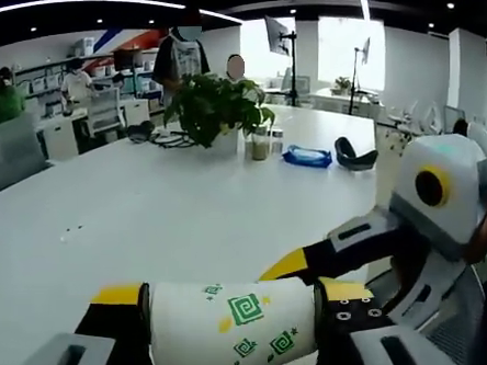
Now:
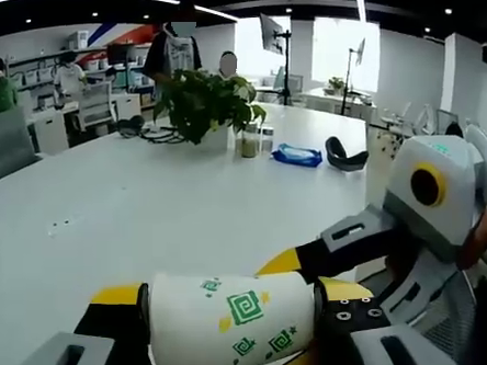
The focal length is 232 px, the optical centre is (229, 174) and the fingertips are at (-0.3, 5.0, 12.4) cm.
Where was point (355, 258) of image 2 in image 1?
[361, 258]
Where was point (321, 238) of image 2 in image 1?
[328, 238]
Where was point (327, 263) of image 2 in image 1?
[333, 263]
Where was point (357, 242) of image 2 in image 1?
[362, 242]
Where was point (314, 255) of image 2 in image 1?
[320, 256]
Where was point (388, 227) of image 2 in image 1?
[394, 227]
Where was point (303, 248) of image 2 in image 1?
[310, 248]
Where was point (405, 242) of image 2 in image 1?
[412, 243]
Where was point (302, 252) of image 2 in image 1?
[309, 252]
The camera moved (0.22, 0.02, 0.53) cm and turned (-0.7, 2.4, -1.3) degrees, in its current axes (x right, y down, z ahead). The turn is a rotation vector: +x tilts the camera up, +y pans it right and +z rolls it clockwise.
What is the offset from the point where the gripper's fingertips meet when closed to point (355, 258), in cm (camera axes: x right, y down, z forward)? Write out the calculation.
Same point in image 1: (361, 258)
Lens distortion: too large to triangulate
Estimated depth: about 14.6 cm
Right of the camera: about 9.4 cm
Down from the camera: about 6.2 cm
From the fingertips = (right, down, depth) - fingertips = (9.4, 6.2, 14.6) - (-0.3, 5.0, 12.4) = (9.7, 1.2, 2.2) cm
If I closed now, would that point be between the fingertips? no
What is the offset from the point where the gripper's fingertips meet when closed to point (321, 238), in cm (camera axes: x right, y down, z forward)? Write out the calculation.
Same point in image 1: (328, 238)
Lens distortion: too large to triangulate
Estimated depth: about 16.1 cm
Right of the camera: about 7.0 cm
Down from the camera: about 4.8 cm
From the fingertips = (right, down, depth) - fingertips = (7.0, 4.8, 16.1) - (-0.3, 5.0, 12.4) = (7.3, -0.2, 3.7) cm
If I closed now, would that point be between the fingertips? no
